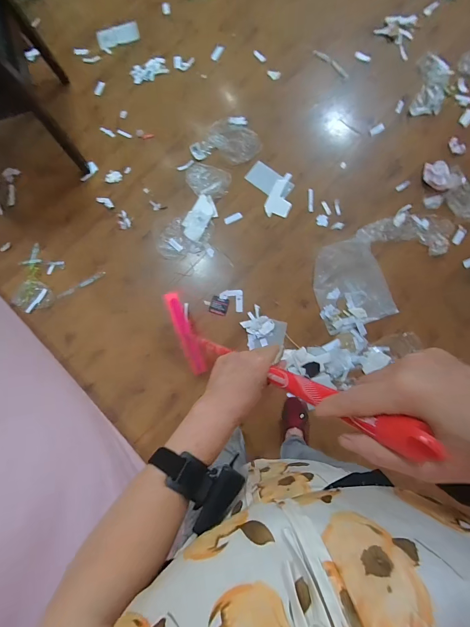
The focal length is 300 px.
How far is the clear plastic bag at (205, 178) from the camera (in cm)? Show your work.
Edges: (185, 174), (230, 183)
Physical span ≈ 19.8 cm
Span in the image = √((230 - 185)² + (183 - 174)²) = 46 px
Distance = focal length × physical span / span in the image = 300 × 19.8 / 46 = 129.1 cm
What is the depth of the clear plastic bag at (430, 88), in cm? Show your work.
Edges: (435, 54), (421, 116)
Physical span ≈ 27.4 cm
Span in the image = √((435 - 421)² + (116 - 54)²) = 64 px
Distance = focal length × physical span / span in the image = 300 × 27.4 / 64 = 128.4 cm
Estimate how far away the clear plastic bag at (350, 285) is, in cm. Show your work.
Edges: (327, 246), (362, 331)
Physical span ≈ 37.6 cm
Span in the image = √((362 - 327)² + (331 - 246)²) = 92 px
Distance = focal length × physical span / span in the image = 300 × 37.6 / 92 = 122.6 cm
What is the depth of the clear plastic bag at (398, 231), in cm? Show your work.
Edges: (360, 228), (450, 244)
Physical span ≈ 37.5 cm
Span in the image = √((450 - 360)² + (244 - 228)²) = 91 px
Distance = focal length × physical span / span in the image = 300 × 37.5 / 91 = 123.6 cm
